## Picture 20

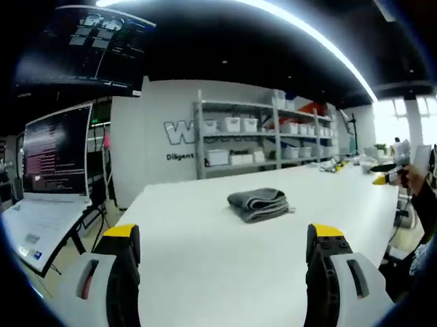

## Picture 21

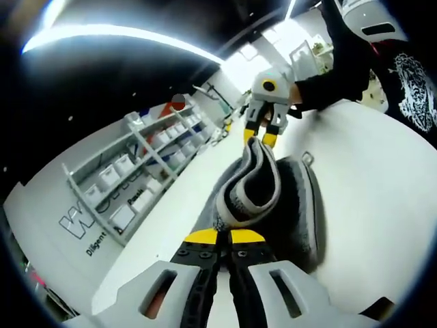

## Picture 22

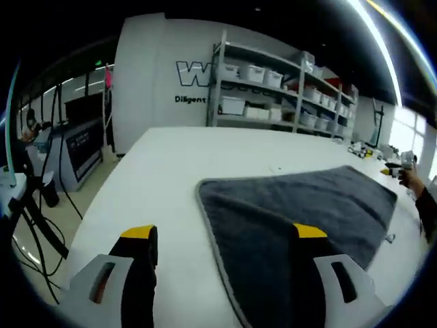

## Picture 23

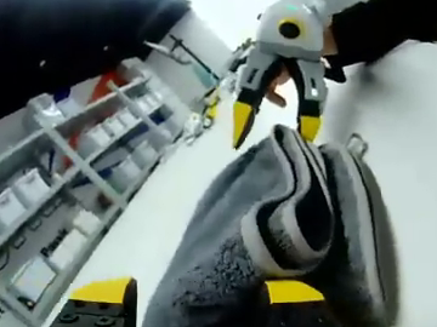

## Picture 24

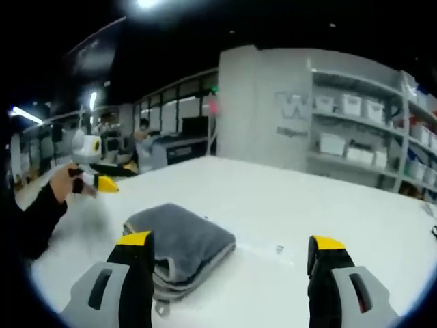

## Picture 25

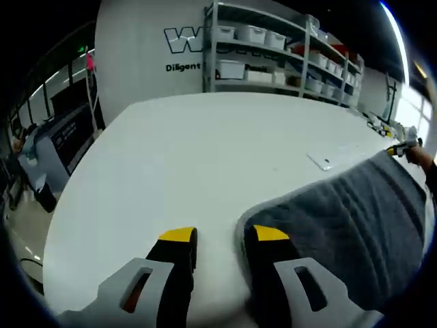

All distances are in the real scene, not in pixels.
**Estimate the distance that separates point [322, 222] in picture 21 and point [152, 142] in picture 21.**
3308 millimeters

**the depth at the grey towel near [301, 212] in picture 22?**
I'd estimate 225 millimeters.

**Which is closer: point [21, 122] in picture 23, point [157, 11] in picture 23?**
That would be point [21, 122] in picture 23.

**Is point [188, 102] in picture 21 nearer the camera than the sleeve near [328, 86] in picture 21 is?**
No.

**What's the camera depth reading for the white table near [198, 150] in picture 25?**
About 230 millimeters.

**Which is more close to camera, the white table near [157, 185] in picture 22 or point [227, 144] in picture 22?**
The white table near [157, 185] in picture 22 is closer to the camera.

